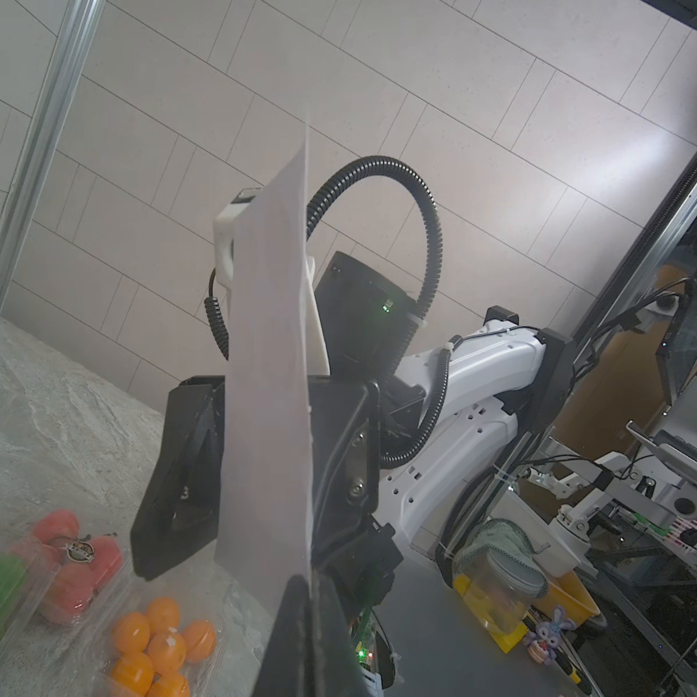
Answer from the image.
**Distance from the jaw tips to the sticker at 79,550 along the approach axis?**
0.176 m

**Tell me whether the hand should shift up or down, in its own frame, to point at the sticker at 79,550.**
down

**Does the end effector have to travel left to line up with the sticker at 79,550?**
yes

